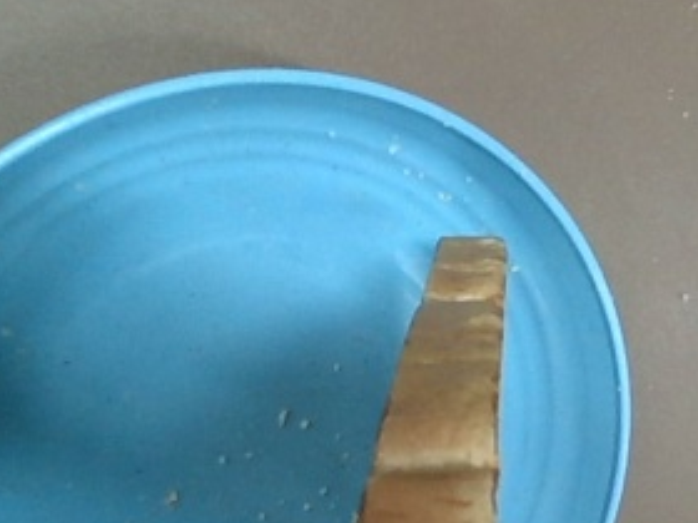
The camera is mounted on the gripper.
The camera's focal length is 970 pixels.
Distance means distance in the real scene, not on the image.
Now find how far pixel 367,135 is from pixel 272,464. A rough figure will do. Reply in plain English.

Somewhere around 9 centimetres.

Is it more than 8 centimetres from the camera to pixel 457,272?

yep

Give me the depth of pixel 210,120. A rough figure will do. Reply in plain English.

Roughly 22 centimetres from the viewpoint.

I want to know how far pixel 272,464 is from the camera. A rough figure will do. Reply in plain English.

Pixel 272,464 sits about 25 centimetres away.

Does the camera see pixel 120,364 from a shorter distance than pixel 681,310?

yep

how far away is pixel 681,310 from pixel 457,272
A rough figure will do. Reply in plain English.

I'd say 14 centimetres.

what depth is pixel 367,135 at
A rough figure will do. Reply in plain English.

It's 23 centimetres away.

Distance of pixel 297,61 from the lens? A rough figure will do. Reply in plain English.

The depth is 24 centimetres.

